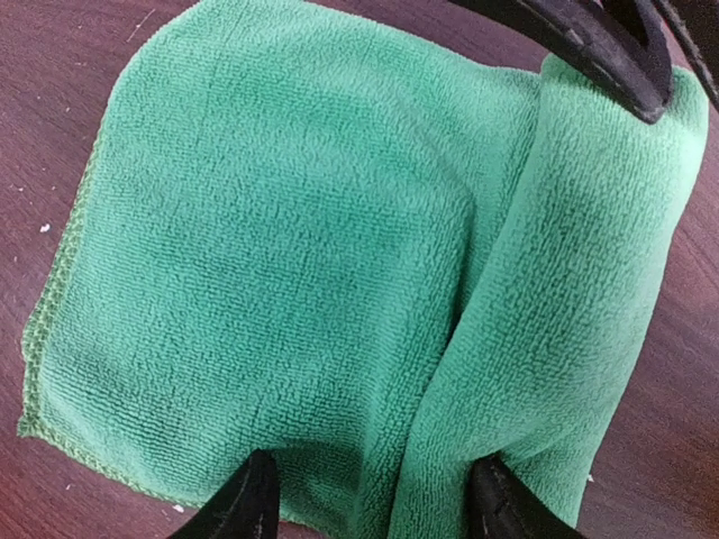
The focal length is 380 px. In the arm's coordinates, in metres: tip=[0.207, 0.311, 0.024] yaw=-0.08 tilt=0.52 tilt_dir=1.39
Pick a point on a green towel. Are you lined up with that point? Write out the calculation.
Green towel: pixel (361, 253)
Where the gripper would land: (371, 471)
Gap right in the picture ≈ -0.002 m
Gap up in the picture ≈ 0.058 m
Picture right, in the arm's axes = (cos(yaw), sin(yaw)) = (cos(-0.08), sin(-0.08)) = (0.997, -0.080)
Picture up, in the arm's axes = (-sin(yaw), cos(yaw)) = (0.080, 0.997)
Move = gap right * picture right + gap up * picture up = -0.002 * (0.997, -0.080) + 0.058 * (0.080, 0.997) = (0.003, 0.058) m
Goal = tip + move = (0.207, 0.311) + (0.003, 0.058) = (0.210, 0.369) m
Length of the move = sqrt(0.003^2 + 0.058^2) = 0.058 m
Lined up (within 0.02 m)? 0.058 >= 0.02, so no
